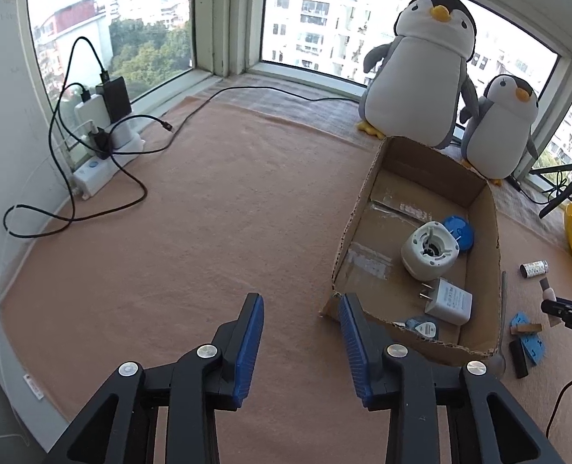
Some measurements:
From where the picture was taken, the surface at column 155, row 275 is about 25.4 cm away.
A string stretched from the surface at column 155, row 275 to the surface at column 503, row 246 would measure 46.9 cm.
Between the surface at column 299, row 402 and the surface at column 416, row 120, the one that lies farther from the camera is the surface at column 416, row 120.
From the viewpoint of this photo, the surface at column 503, row 246 is 31.1 cm away.
Along the camera's viewing axis, the surface at column 299, row 451 is 16.8 cm out.
The distance between the lens and the surface at column 478, row 337 is 19.6 cm.
By my estimate, the surface at column 502, row 362 is 20.4 cm from the camera.
